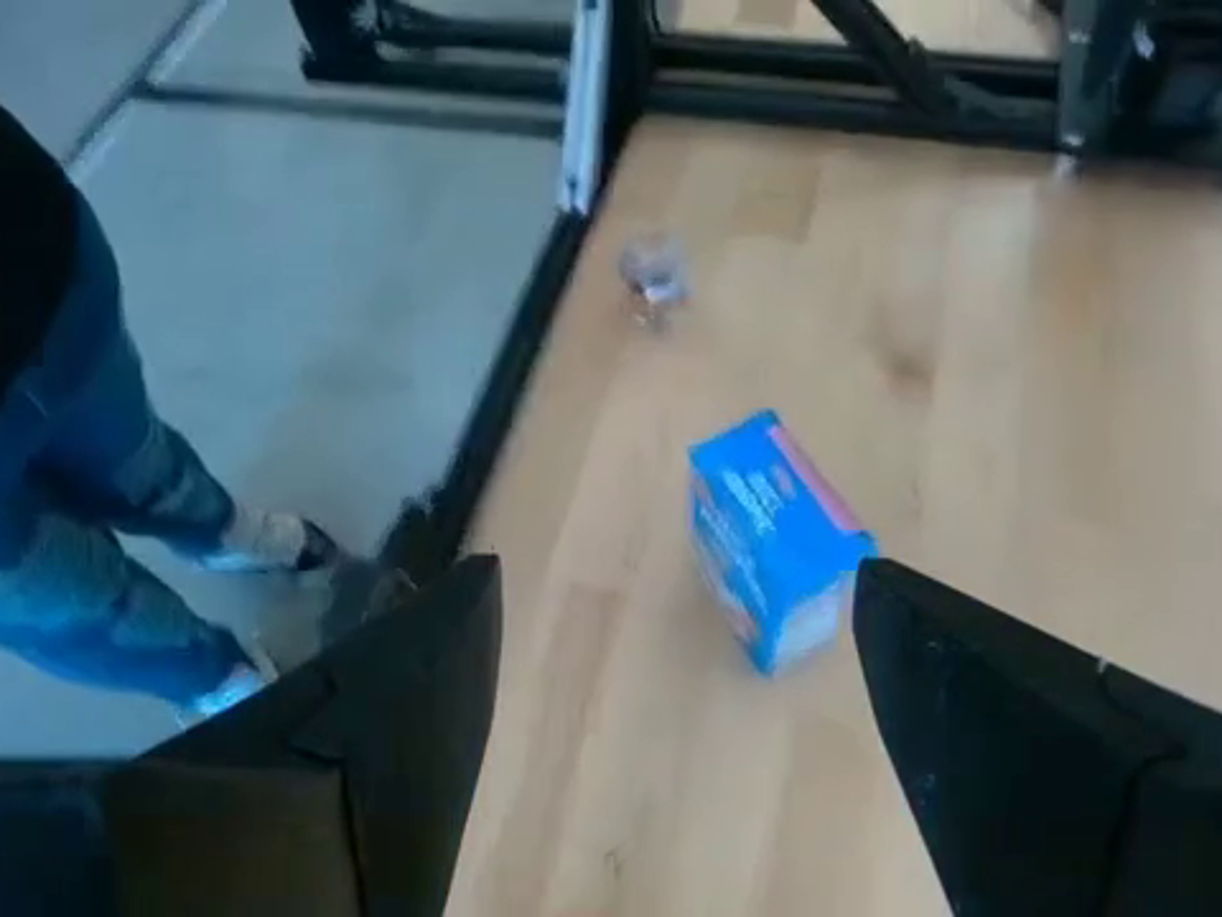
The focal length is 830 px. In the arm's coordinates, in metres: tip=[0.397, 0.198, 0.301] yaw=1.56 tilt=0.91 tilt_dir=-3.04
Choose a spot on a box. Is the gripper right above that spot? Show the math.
Box: pixel (780, 538)
Where the gripper would land: (729, 849)
Gap right in the picture ≈ 0.027 m
Gap up in the picture ≈ 0.094 m
Picture right, in the arm's axes = (cos(yaw), sin(yaw)) = (cos(1.56), sin(1.56)) = (0.011, 1.000)
Picture up, in the arm's axes = (-sin(yaw), cos(yaw)) = (-1.000, 0.011)
Move = gap right × picture right + gap up × picture up = 0.027 × (0.011, 1.000) + 0.094 × (-1.000, 0.011) = (-0.094, 0.028) m
New position = tip + move = (0.397, 0.198) + (-0.094, 0.028) = (0.303, 0.226) m
Length of the move = √((-0.094)² + 0.028²) = 0.098 m
Lined up (within 0.02 m)? 0.098 ≥ 0.02, so no
